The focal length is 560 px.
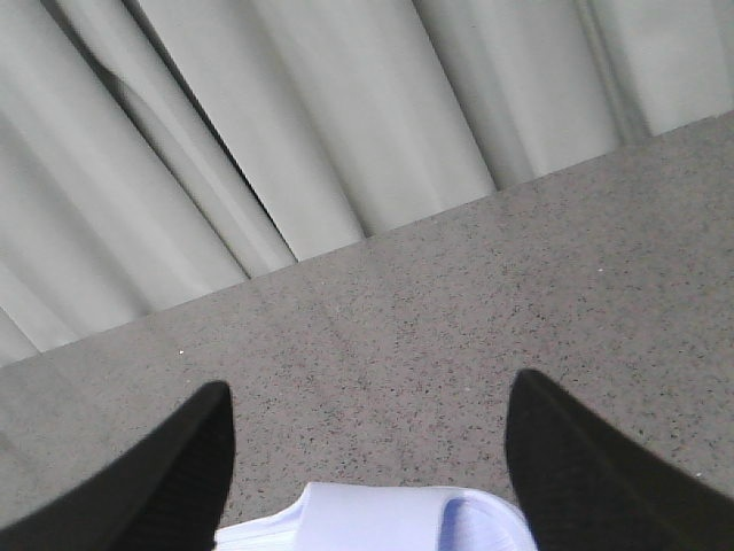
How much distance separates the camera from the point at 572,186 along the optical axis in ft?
1.90

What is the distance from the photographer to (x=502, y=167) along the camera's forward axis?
0.64m

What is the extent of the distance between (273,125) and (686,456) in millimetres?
494

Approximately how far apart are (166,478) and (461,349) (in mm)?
384

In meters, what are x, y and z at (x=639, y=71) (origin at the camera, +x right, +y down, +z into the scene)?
(0.270, -0.193, 0.571)

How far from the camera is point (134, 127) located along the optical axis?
666 millimetres

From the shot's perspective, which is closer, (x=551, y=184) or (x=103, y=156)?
(x=551, y=184)

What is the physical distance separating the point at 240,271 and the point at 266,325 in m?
0.15

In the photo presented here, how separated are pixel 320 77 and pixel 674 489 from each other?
23.36 inches

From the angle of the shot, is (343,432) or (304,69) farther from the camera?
(304,69)

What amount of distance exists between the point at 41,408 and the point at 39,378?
0.09 meters

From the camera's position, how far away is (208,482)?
0.314ft

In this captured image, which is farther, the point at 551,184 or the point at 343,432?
the point at 551,184

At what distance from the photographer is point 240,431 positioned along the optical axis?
486 mm

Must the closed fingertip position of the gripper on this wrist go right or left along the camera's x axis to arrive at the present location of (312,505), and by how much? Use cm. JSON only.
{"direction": "left", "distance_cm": 3.3}

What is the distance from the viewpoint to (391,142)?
63.1cm

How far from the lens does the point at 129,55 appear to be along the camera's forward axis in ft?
1.97

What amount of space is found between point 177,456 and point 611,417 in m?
0.32

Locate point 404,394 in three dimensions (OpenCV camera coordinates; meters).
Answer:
(0.025, 0.101, 0.434)

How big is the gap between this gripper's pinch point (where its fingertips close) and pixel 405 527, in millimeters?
200

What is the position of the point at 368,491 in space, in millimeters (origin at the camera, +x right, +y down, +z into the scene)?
(-2, 129, 319)

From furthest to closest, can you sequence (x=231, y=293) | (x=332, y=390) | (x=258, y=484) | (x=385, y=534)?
(x=231, y=293), (x=332, y=390), (x=258, y=484), (x=385, y=534)

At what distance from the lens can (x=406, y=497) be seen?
30.6cm

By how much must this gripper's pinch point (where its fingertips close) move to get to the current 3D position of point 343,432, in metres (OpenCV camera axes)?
(-0.022, 0.097, 0.313)

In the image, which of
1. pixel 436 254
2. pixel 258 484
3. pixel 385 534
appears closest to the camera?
pixel 385 534

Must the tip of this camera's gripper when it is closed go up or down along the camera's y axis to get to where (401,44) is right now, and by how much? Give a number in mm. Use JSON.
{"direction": "up", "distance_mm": 251}

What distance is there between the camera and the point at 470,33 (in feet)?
1.86
